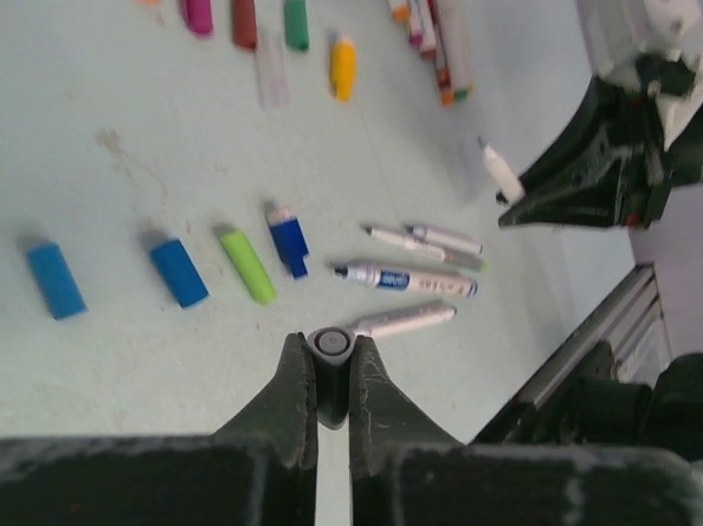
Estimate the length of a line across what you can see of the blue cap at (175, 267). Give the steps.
True size: about 3.1 cm
Edges: (162, 243), (195, 302)
Size in pixels = sqrt((195 - 162)^2 + (302 - 243)^2) = 68 px
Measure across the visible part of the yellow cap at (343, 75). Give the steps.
True size: about 4.0 cm
Edges: (343, 37), (343, 101)
Size in pixels = 101 - 37 = 64 px
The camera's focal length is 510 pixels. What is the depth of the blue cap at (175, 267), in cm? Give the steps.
Depth = focal length * true size / size in pixels = 510 * 3.1 / 68 = 23.2 cm
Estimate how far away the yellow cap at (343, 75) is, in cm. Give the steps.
Depth = focal length * true size / size in pixels = 510 * 4.0 / 64 = 31.9 cm
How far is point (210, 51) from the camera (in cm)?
26.7
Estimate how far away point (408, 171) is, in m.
0.370
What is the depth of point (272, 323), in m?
0.280
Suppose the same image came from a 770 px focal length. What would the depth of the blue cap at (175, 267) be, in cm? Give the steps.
Depth = focal length * true size / size in pixels = 770 * 3.1 / 68 = 35.1 cm
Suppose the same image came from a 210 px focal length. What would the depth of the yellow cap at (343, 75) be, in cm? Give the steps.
Depth = focal length * true size / size in pixels = 210 * 4.0 / 64 = 13.1 cm
